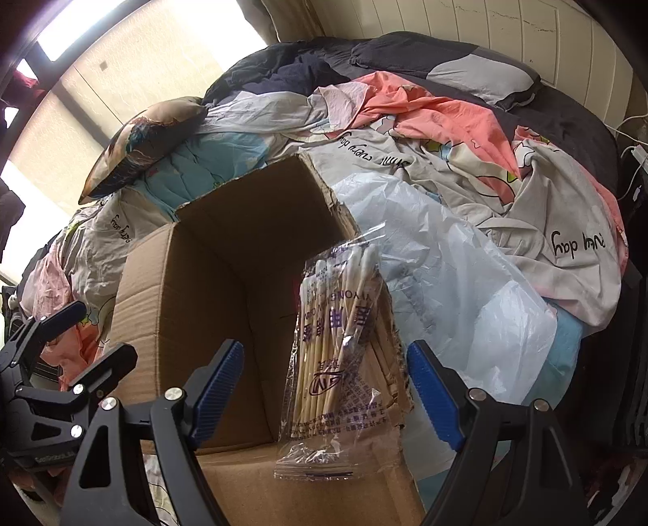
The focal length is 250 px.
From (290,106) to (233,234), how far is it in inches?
15.52

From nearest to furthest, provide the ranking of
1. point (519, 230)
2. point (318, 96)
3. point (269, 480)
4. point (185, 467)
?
point (185, 467) < point (269, 480) < point (519, 230) < point (318, 96)

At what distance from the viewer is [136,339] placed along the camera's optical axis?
0.171 meters

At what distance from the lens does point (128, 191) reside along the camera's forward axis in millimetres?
467

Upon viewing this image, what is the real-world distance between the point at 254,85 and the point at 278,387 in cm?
71.7

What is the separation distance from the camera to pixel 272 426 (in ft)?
0.843

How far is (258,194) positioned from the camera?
254 mm

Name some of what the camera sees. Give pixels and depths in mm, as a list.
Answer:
- white plastic bag (445, 263): 257 mm

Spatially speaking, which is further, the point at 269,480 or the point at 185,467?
the point at 269,480

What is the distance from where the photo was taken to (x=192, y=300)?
234 mm

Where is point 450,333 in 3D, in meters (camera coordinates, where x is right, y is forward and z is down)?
(0.137, 0.242, 0.062)

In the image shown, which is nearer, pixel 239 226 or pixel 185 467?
pixel 185 467

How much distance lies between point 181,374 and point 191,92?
1.382m

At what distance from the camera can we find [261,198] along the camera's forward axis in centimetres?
26.0

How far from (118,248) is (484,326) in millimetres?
689

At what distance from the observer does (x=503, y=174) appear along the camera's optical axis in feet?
0.842

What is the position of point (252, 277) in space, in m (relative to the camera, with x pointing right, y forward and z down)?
(-0.107, 0.360, 0.001)

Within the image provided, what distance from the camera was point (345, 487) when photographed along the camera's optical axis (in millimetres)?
87
